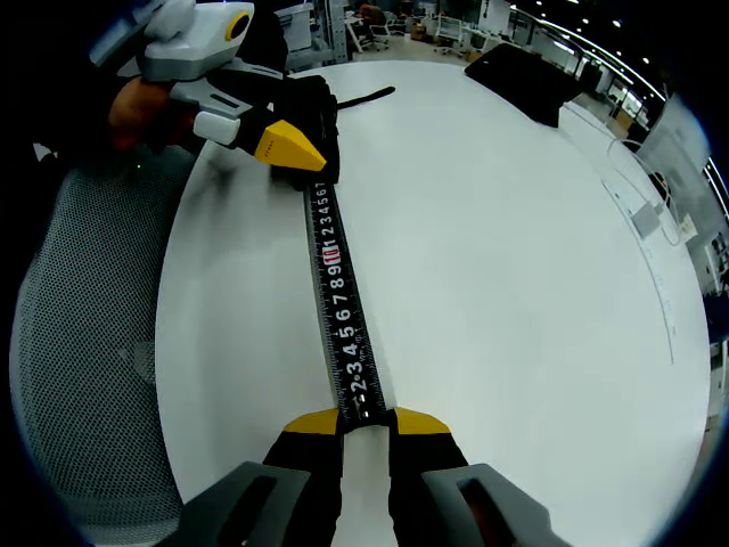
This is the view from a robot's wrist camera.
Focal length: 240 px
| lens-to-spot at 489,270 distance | 15.7 centimeters |
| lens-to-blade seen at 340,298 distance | 13.0 centimeters |
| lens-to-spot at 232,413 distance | 12.6 centimeters |
